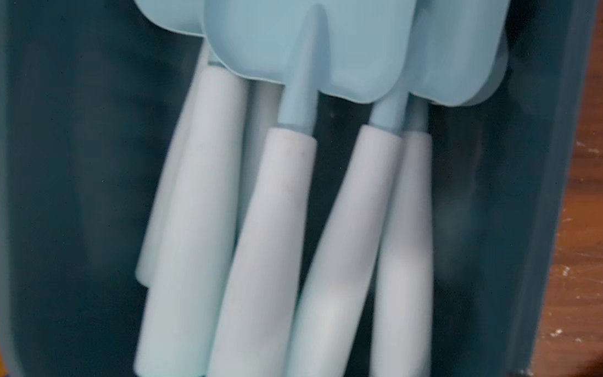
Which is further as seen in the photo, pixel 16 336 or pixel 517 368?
pixel 16 336

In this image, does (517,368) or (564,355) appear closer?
(517,368)

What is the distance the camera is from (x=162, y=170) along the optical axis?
0.186m

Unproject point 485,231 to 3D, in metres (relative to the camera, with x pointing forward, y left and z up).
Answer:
(0.144, -0.078, -0.017)

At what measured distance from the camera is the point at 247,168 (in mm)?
156

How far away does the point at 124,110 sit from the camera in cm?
17.2

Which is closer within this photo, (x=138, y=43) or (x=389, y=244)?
(x=389, y=244)

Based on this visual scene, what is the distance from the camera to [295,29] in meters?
0.137

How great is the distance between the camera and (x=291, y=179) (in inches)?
5.31

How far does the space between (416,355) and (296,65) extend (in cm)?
11.1

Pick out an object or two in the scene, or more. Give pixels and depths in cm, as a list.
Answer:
- teal storage box (43, 201): 15.1 cm

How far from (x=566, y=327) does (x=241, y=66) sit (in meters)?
0.176

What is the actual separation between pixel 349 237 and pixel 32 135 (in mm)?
109

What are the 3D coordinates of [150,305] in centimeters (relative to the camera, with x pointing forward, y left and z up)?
(15.3, 5.3, -4.0)

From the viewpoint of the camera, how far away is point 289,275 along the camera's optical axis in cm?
13.7

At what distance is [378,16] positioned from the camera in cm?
12.7

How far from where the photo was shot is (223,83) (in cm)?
14.8

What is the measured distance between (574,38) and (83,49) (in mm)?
166
